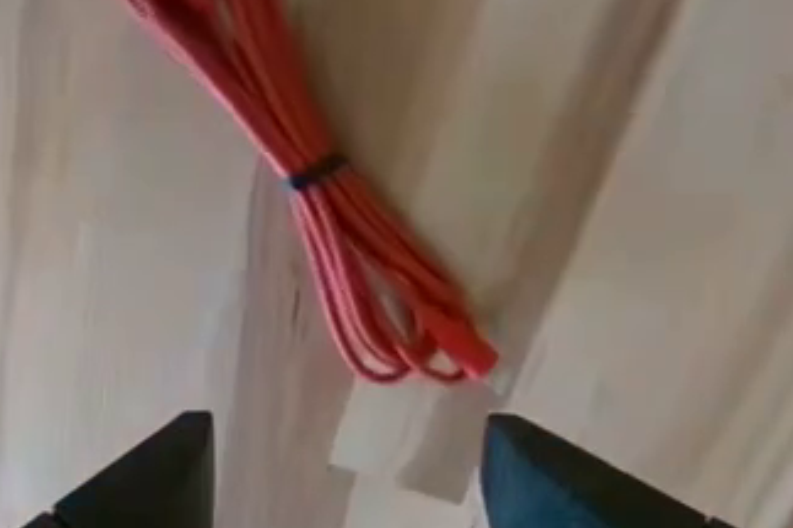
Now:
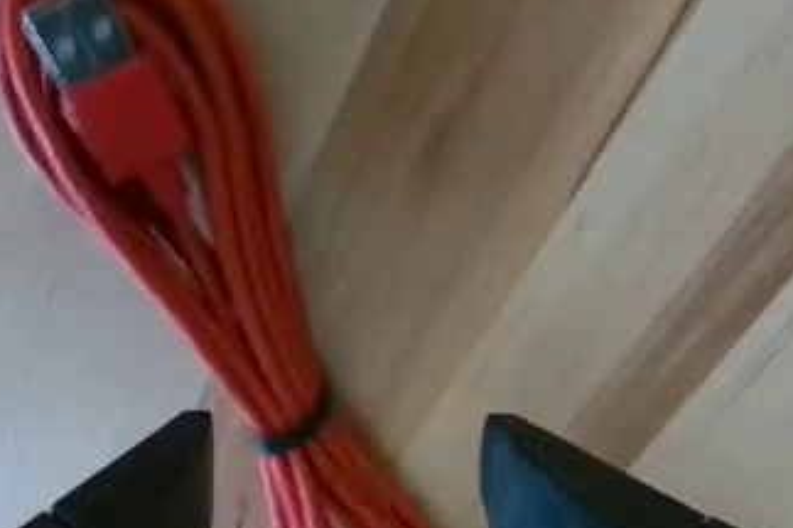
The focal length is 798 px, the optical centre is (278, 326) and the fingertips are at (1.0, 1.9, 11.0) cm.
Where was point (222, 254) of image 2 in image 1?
[242, 38]
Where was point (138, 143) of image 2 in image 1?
out of view
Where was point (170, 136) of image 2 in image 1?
out of view
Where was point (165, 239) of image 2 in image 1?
[204, 33]
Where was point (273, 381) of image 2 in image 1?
[293, 135]
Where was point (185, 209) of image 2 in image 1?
[216, 11]
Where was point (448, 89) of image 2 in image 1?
out of view
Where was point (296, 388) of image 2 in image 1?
[310, 140]
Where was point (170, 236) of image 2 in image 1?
[207, 30]
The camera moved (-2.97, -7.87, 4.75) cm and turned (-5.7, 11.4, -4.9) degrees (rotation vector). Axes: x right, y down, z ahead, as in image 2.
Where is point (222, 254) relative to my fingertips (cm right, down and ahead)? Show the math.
In image 1: (242, 38)
Lens distortion: small
Corrected for the turn = (242, 38) rotated by (5.7, -11.4, 4.9) degrees = (105, -74)
Parallax in y = -74 - 254 = -328 px
Pixels from centre = -74 - 326 = -400 px
Depth = (focal length * move down - pixels from centre * move ahead) / parallax = (798 * (-7.87) - (-400) * 4.75) / (-328) = (-6280.26 - (-1900)) / (-328) = -4380.26 / (-328) = 13.4 cm
Right of the camera = (x - centre x) * depth / focal length = (222 - 278) * 13.4 / 798 = -0.9 cm
Down from the camera = (y - centre y) * depth / focal length = (254 - 326) * 13.4 / 798 = -1.2 cm
Offset = (right, down, depth) - fingertips = (-0.9, -1.2, 13.4) - (1.0, 1.9, 11.0) = (-1.9, -3.1, 2.4) cm
Between the fingers? no
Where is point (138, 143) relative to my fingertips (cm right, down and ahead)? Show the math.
In image 1: out of view, so can't triangulate
Depth by eye: about 12.1 cm
Right of the camera = (x - centre x) * depth / focal length = (138 - 278) * 12.1 / 798 = -2.1 cm
Down from the camera = (y - centre y) * depth / focal length = (143 - 326) * 12.1 / 798 = -2.8 cm
Offset = (right, down, depth) - fingertips = (-2.1, -2.8, 12.1) - (1.0, 1.9, 11.0) = (-3.1, -4.7, 1.1) cm
Between the fingers? no
